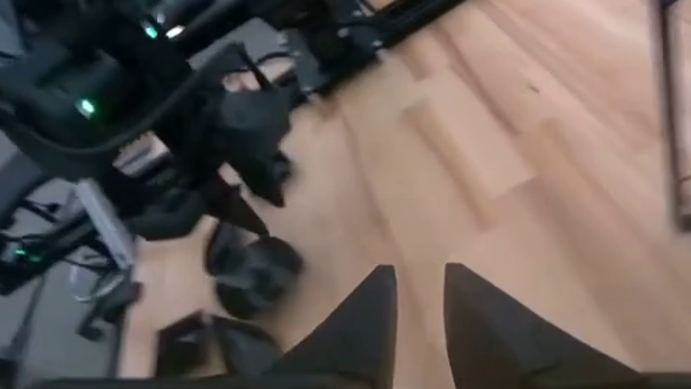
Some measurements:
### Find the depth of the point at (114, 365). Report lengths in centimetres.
Looks like 50.9 centimetres.

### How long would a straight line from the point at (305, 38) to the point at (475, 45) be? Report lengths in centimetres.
They're about 22.1 centimetres apart.

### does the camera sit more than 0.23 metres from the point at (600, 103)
Yep

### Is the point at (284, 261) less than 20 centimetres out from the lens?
Nope

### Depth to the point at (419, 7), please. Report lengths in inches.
Approximately 23.8 inches.

